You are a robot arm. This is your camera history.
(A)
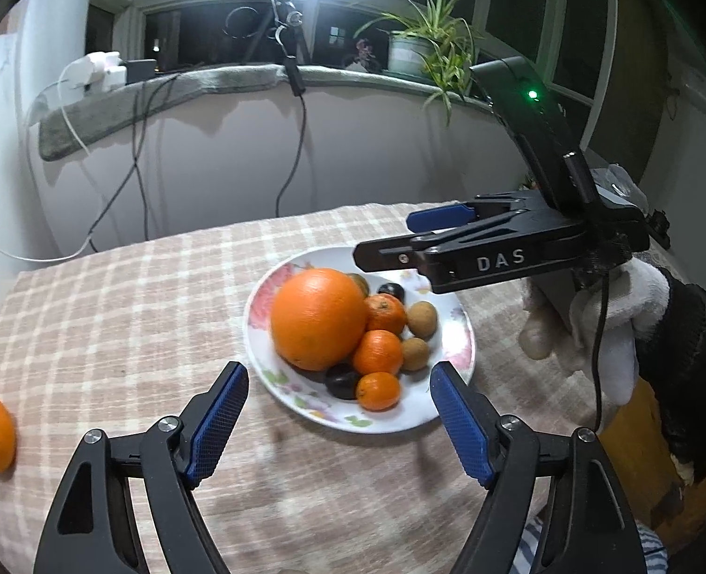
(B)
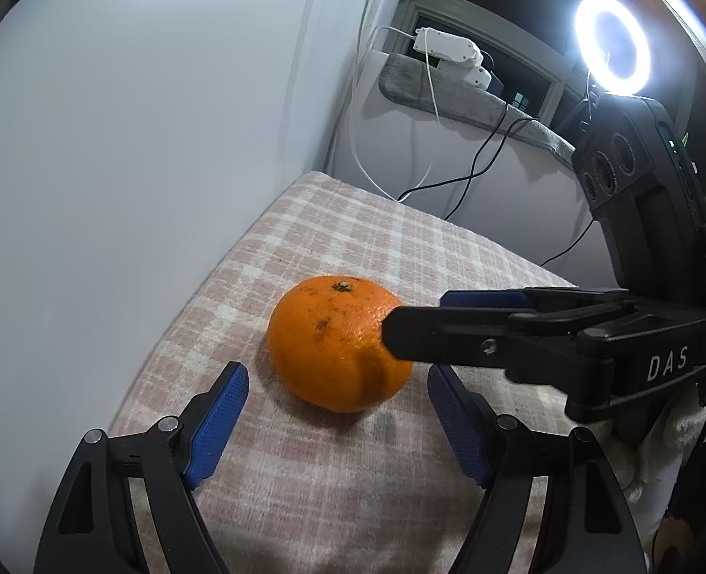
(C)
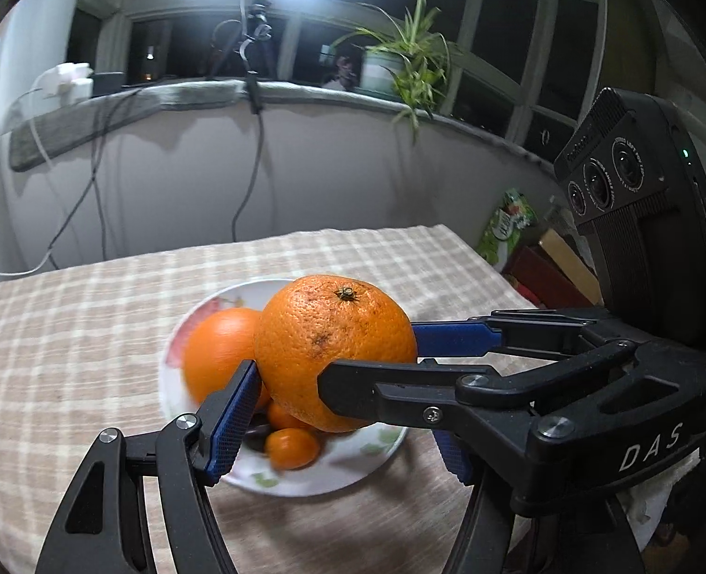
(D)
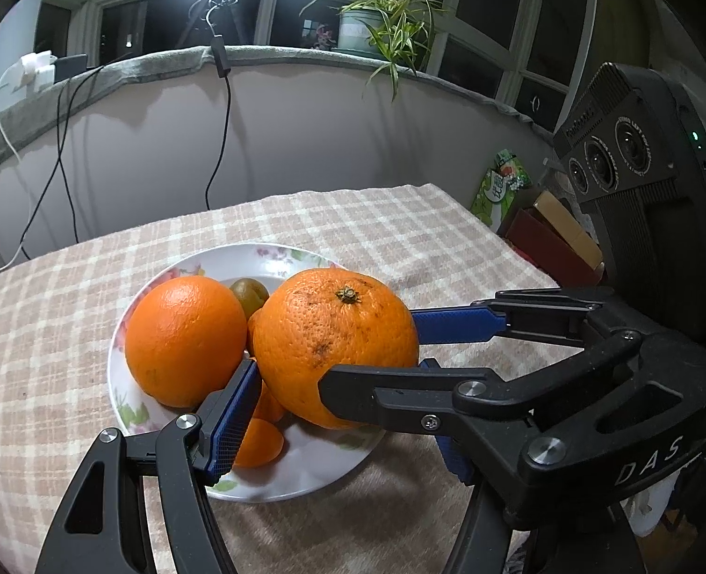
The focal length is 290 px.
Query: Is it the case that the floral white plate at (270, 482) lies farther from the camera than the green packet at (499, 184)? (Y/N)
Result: N
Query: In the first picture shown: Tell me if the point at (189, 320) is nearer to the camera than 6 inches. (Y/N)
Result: N
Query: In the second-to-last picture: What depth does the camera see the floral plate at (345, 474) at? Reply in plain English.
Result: The camera is 5.3 inches from the floral plate at (345, 474).
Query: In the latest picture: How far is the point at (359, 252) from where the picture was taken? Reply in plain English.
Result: Close to 11.3 inches.
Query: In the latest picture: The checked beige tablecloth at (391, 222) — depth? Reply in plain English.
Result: The depth is 13.6 inches.
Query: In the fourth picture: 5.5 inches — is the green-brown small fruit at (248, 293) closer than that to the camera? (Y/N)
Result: N
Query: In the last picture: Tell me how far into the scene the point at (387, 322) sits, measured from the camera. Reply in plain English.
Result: Depth: 4.2 inches.
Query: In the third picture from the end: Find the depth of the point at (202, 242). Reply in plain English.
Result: Somewhere near 6.1 inches.
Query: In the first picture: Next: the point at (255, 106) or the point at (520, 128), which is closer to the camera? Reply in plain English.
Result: The point at (520, 128) is in front.
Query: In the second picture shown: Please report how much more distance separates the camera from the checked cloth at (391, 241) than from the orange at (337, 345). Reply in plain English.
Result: Roughly 6.5 inches farther from the camera.
